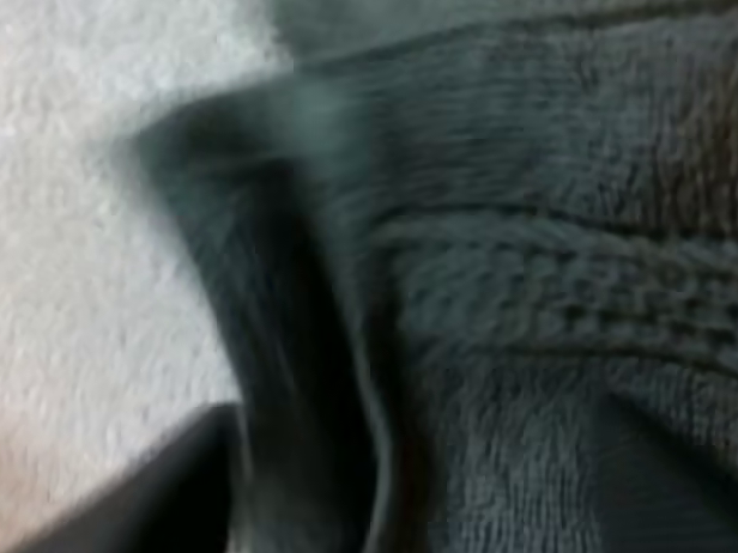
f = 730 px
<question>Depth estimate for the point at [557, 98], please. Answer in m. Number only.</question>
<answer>0.12</answer>
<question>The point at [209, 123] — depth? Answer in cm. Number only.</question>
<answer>15</answer>
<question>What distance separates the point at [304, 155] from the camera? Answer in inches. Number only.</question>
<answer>6</answer>
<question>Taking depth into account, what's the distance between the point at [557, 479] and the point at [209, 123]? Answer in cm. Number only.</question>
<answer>10</answer>
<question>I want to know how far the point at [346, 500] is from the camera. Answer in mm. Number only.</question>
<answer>158</answer>
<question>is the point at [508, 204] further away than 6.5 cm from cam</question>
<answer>yes</answer>
